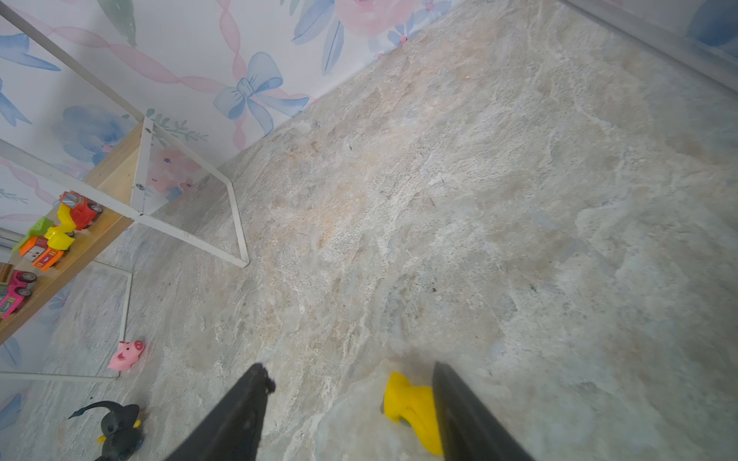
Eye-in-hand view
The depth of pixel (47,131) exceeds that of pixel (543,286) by 26.6 cm.
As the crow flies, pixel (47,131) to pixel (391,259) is 66.4 cm.
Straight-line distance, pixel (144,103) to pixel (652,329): 70.6 cm.
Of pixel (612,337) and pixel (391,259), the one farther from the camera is pixel (391,259).
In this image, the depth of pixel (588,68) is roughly 26.9 cm.
